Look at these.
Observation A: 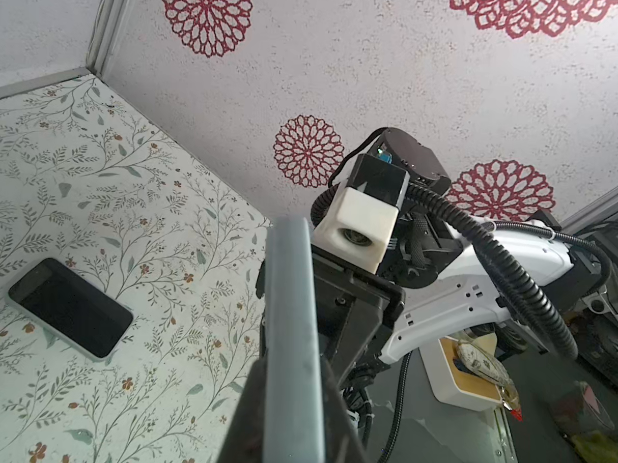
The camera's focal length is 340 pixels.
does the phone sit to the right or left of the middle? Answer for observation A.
left
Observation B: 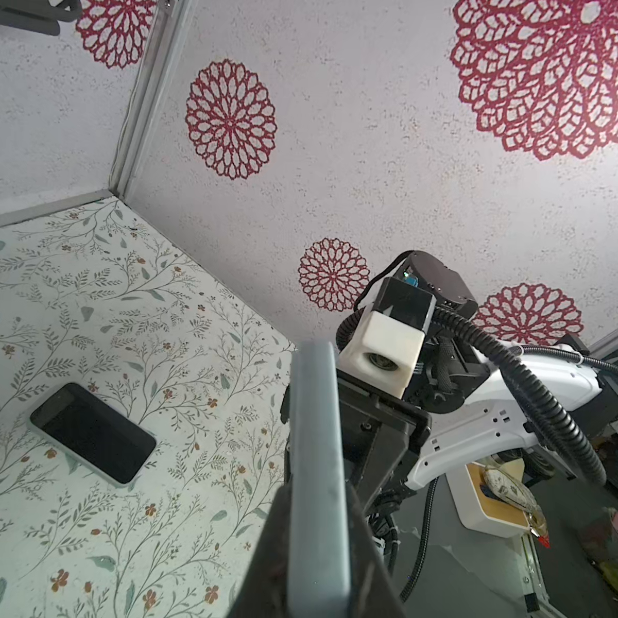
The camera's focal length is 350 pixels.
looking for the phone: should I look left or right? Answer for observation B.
left
